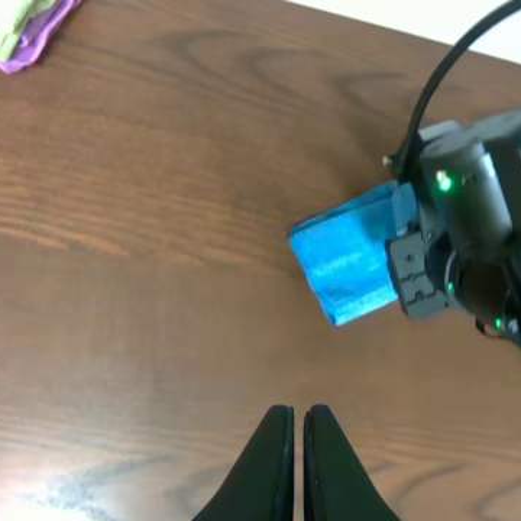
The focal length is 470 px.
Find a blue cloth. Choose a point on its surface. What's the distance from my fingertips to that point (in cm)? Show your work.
Where the fingertips would meet: pixel (290, 427), depth ≈ 9.5 cm
Blue cloth: pixel (339, 239), depth ≈ 47.8 cm
Ahead = object depth - fingertip depth = 47.8 - 9.5 = 38.3 cm
Right of the fingertips ≈ 4.5 cm
Down from the fingertips ≈ -5.6 cm
Total distance = sqrt(ahead^2 + right^2 + down^2) = sqrt(38.3^2 + 4.5^2 + (-5.6)^2) = 39.0 cm
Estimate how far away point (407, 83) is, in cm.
60.5
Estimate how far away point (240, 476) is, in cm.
6.4
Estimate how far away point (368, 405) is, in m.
0.488
